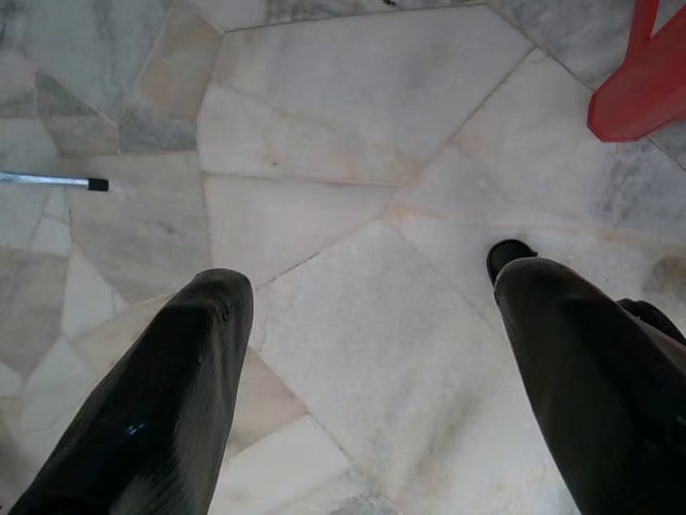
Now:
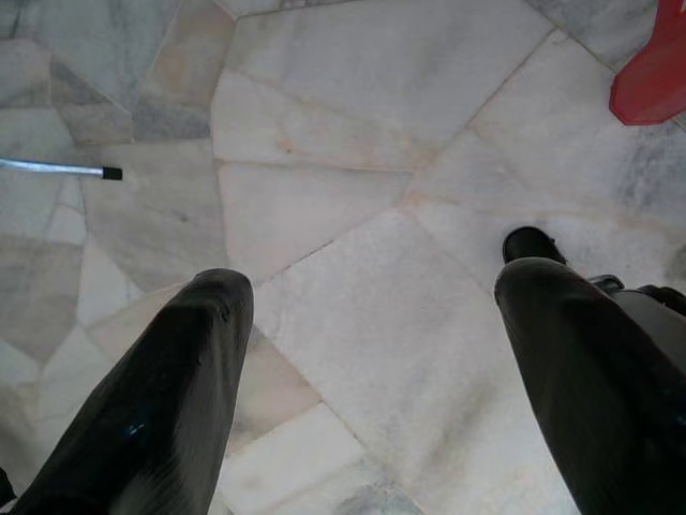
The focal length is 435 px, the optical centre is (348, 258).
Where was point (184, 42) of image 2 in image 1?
[171, 55]
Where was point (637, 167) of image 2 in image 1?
[614, 183]
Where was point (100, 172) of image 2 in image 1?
[85, 183]
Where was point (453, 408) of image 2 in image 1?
[438, 419]
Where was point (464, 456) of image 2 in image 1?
[449, 468]
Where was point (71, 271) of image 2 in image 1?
[56, 283]
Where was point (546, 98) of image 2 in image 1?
[526, 114]
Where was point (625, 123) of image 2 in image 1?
[602, 140]
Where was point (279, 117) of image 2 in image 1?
[265, 130]
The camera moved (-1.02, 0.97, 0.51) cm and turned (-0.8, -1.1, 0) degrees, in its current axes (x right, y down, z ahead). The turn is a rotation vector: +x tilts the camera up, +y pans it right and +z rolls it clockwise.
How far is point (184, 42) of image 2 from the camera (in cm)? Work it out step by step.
Match in image 1: (171, 55)
Lens distortion: small
Without the rotation = (171, 55) rotated by (0.8, 1.1, 0) degrees = (180, 49)
Parallax in y = 49 - 42 = 7 px, too small to triangulate
Depth by eye: about 72.1 cm
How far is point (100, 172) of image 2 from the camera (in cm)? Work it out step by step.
Match in image 1: (85, 183)
Lens distortion: small
Without the rotation = (85, 183) rotated by (0.8, 1.1, 0) degrees = (96, 178)
Parallax in y = 178 - 172 = 6 px, too small to triangulate
Depth by eye: about 77.6 cm
